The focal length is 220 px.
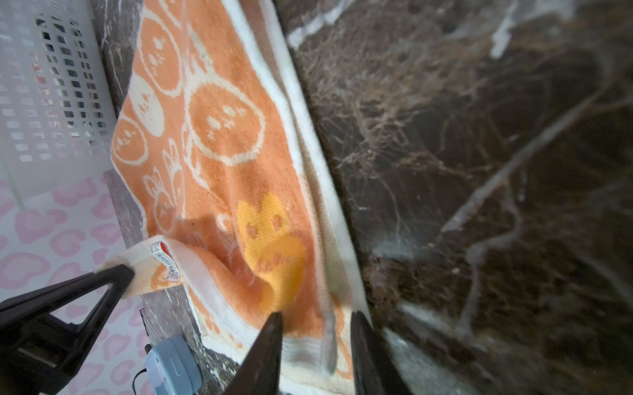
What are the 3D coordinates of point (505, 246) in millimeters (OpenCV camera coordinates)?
(54, 13, 63)

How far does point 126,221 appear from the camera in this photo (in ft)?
1.477

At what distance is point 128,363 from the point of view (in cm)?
61.6

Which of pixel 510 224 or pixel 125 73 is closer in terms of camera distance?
pixel 510 224

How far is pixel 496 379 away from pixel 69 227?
772 mm

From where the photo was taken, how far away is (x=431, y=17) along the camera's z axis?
0.204ft

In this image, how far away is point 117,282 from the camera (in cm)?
19.5

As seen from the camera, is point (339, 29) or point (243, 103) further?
point (243, 103)

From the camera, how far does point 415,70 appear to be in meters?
0.067

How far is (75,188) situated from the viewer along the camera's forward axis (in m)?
0.517

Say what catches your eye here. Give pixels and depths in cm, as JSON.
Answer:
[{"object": "orange towel", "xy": [222, 137], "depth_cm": 12.0}]

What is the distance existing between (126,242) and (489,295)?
0.667 m

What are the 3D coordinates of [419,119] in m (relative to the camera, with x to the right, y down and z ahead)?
(0.033, -0.023, 0.070)

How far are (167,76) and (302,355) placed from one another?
0.579ft

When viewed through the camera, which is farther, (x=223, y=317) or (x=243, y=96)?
(x=223, y=317)

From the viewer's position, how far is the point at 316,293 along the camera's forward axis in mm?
98

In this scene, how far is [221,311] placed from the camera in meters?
0.128

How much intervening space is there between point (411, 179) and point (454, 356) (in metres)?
0.062
